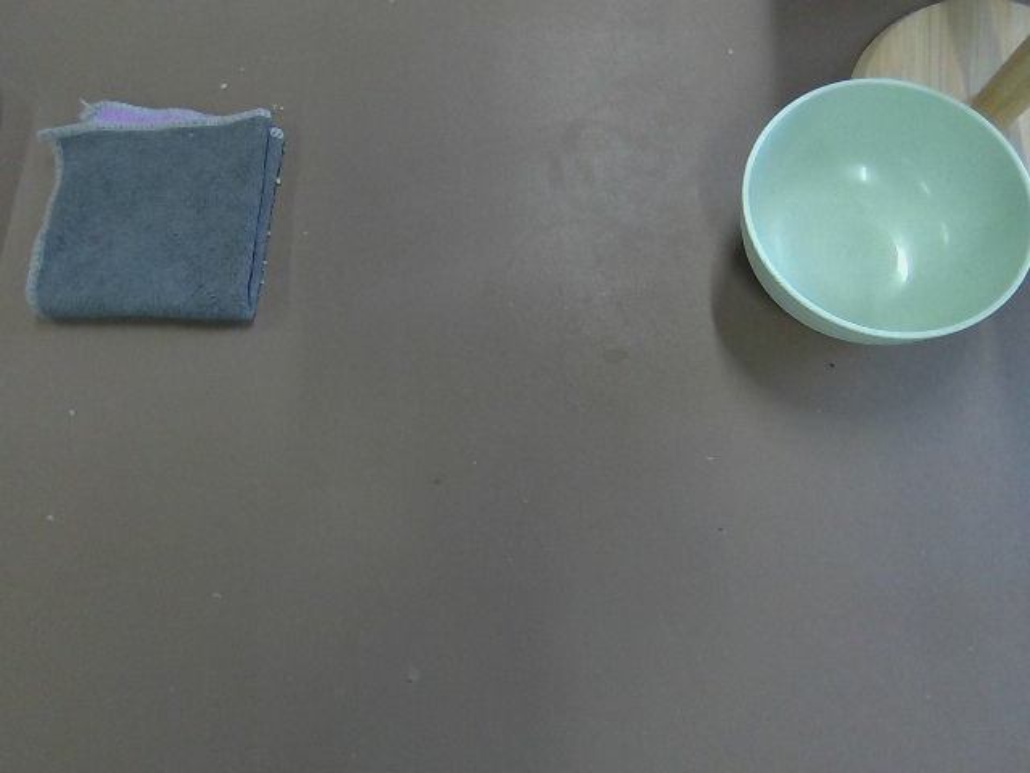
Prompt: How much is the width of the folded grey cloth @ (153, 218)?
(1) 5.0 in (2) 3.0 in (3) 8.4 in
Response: 1

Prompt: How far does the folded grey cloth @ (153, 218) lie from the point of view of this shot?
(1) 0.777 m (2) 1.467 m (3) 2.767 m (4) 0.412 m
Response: 4

